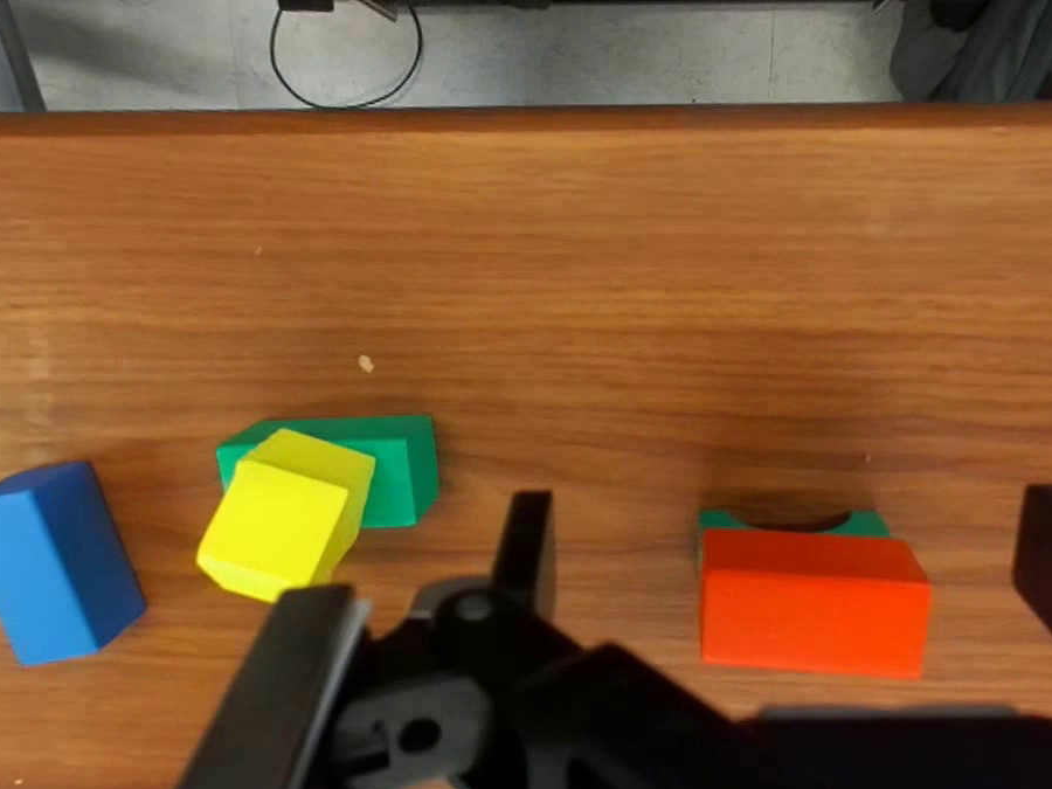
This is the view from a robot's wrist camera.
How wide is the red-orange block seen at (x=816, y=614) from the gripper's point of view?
I'd put it at 0.039 m.
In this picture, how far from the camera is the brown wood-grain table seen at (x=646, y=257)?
That's 0.273 m.
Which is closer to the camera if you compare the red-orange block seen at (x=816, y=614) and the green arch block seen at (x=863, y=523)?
The red-orange block is closer.
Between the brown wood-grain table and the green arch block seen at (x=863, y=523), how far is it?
It's about 0.113 m.
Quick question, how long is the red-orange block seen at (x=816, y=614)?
Estimated 0.064 m.
